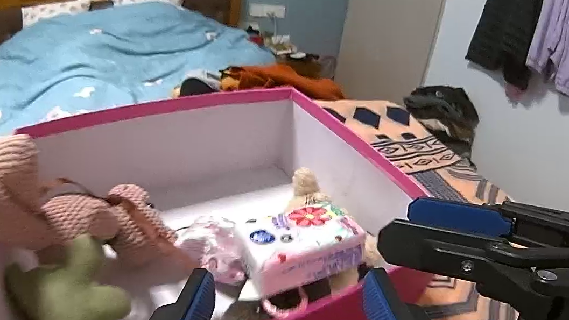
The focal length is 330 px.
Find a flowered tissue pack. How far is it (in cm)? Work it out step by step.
Location: (304, 248)
Endpoints: (246, 263), (357, 224)
Apparent size = √((357 − 246)² + (263 − 224)²) = 118 px
True size ≈ 7.4 cm
Depth = focal length × true size / apparent size = 330 × 7.4 / 118 = 20.7 cm
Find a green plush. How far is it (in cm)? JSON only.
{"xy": [73, 296], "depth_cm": 15.3}
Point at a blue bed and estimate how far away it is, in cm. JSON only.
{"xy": [100, 59], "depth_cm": 101.8}
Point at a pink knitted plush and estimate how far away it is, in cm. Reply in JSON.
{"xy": [62, 210], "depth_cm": 18.7}
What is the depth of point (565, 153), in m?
1.064
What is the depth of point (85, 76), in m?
0.808
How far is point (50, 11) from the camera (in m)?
1.247
